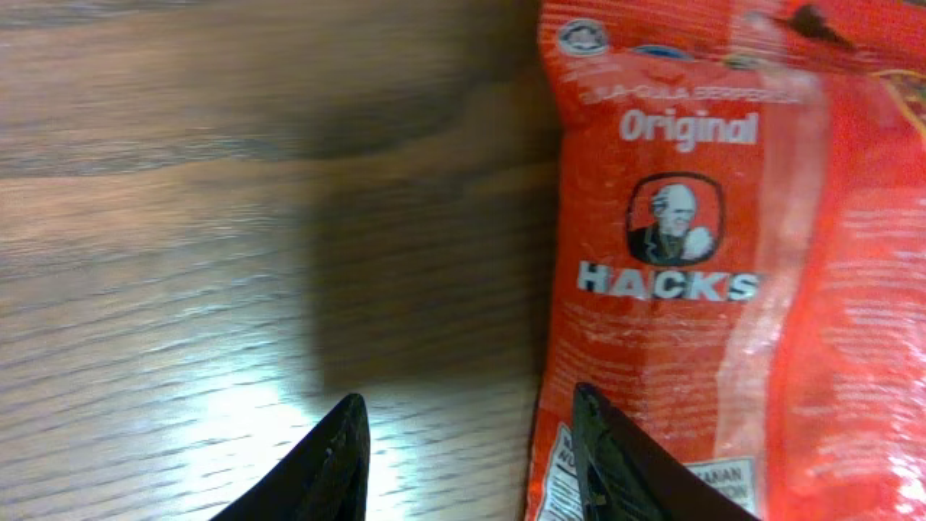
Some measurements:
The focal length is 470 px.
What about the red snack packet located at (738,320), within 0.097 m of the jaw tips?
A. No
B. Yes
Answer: B
